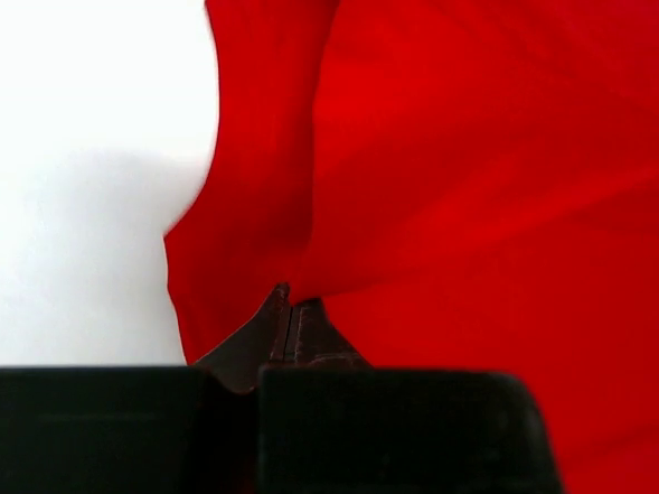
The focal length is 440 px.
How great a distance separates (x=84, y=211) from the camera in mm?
229

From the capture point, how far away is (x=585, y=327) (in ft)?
0.719

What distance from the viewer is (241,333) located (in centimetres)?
9.8

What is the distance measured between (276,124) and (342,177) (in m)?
0.041

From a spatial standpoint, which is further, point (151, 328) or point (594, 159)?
point (151, 328)

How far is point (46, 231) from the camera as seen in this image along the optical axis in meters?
0.229

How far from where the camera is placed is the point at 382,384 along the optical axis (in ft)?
0.112

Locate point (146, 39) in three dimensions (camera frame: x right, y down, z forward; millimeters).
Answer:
(-93, -105, 216)

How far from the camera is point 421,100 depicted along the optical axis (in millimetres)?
193

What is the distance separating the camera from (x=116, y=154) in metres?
0.225

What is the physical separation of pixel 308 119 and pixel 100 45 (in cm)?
11.5

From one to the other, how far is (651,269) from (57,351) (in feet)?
1.034

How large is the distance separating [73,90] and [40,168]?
0.044m

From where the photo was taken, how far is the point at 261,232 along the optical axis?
213 millimetres

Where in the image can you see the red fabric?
[433,173]

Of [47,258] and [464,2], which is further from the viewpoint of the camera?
[47,258]

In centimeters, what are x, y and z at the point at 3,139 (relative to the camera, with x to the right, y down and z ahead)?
(-16.9, -5.6, 21.8)

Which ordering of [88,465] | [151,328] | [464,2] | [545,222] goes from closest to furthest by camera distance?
1. [88,465]
2. [464,2]
3. [545,222]
4. [151,328]
